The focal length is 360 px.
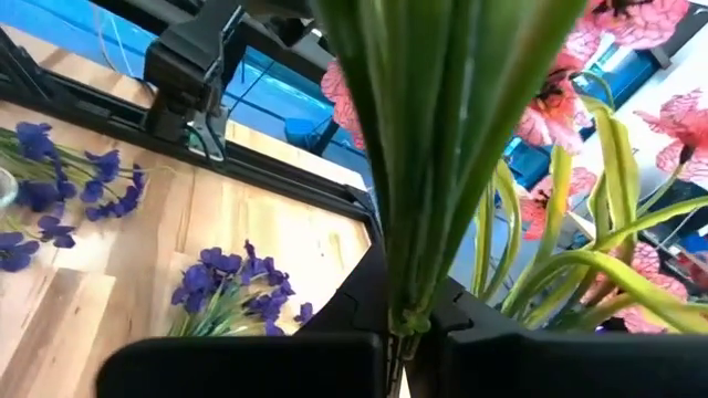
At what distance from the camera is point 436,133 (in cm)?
6.2

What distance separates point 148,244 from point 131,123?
0.674 feet

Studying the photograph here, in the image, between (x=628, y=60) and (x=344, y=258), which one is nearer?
(x=344, y=258)

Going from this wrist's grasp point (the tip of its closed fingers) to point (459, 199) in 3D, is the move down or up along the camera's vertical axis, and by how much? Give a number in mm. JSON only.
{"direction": "up", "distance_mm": 18}

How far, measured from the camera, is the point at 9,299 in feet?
0.913

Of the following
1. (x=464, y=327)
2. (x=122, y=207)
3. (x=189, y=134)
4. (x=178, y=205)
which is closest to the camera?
(x=464, y=327)

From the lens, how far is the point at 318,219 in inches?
23.82

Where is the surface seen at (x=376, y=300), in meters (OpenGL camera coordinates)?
(0.003, -0.020, -0.070)

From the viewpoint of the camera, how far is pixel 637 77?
168.78 inches

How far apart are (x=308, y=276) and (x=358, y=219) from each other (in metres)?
0.214

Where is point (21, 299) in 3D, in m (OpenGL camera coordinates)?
(-0.269, -0.079, -0.283)

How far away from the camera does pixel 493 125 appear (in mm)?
63

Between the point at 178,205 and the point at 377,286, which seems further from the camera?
the point at 178,205

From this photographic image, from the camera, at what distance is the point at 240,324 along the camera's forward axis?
367 mm

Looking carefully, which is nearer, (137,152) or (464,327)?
(464,327)

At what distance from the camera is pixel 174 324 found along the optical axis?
0.335 metres

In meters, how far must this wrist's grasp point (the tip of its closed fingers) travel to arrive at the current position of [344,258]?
0.466

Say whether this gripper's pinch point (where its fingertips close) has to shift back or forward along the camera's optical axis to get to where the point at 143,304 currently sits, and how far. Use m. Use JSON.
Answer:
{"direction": "forward", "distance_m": 0.225}

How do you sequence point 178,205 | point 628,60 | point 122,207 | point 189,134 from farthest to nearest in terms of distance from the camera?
point 628,60 → point 189,134 → point 178,205 → point 122,207

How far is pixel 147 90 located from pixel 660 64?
5.425 metres

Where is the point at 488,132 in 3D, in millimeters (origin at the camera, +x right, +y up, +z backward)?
(22, 12, -63)

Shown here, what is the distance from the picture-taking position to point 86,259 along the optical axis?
0.334 m

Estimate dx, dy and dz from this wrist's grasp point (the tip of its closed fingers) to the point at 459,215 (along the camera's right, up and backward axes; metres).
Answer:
(0.008, 0.016, 0.041)

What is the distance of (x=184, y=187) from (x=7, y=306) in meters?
0.231

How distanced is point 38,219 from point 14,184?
3.6cm

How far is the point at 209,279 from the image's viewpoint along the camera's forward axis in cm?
36.5

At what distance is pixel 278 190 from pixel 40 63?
1.213 feet
